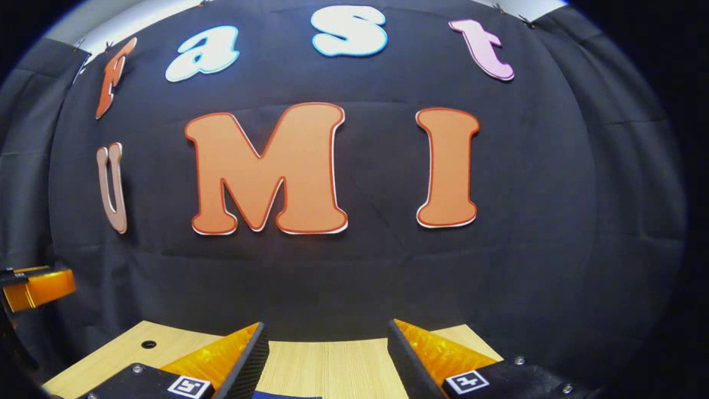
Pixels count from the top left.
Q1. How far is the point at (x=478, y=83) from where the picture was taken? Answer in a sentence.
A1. The point at (x=478, y=83) sits about 21 in away.

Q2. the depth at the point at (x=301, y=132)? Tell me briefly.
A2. Close to 19 in.

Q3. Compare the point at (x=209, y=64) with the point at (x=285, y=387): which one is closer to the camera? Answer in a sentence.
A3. The point at (x=285, y=387) is the nearer one.

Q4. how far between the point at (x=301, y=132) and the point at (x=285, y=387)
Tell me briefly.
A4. Straight line: 25 in.

